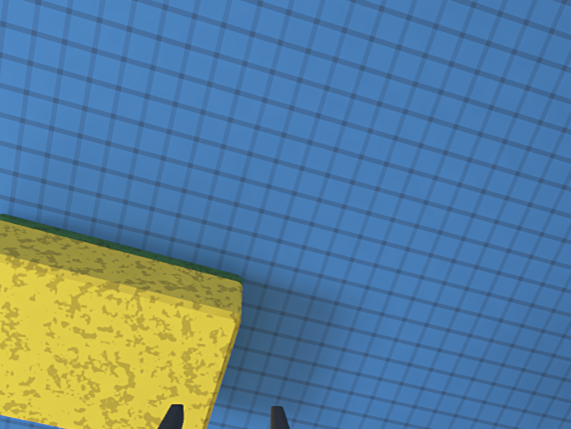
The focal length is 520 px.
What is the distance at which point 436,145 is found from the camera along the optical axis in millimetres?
210

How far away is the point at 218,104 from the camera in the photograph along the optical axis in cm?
20.0

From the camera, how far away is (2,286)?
17.9 centimetres

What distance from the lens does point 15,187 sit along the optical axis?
0.20 metres

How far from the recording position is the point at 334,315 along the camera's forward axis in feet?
0.76

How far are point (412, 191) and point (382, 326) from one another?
0.210ft

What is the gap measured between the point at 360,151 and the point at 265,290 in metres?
0.07

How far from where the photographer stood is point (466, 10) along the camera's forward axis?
19.5 centimetres

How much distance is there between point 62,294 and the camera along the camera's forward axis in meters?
0.18

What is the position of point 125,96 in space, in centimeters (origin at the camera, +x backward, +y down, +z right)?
(-19.7, -4.5, -6.1)

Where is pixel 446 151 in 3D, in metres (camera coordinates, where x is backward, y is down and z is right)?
(-0.211, -0.025, 0.065)

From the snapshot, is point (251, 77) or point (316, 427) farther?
point (316, 427)

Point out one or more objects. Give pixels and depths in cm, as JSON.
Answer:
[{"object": "sponge", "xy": [91, 332], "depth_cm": 18.6}]

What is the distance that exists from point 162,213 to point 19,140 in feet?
0.20

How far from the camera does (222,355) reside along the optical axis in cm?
19.2

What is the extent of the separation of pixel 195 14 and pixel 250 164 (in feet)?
0.19

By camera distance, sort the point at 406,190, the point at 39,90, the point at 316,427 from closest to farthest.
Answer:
1. the point at 39,90
2. the point at 406,190
3. the point at 316,427

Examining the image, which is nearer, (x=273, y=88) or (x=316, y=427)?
(x=273, y=88)
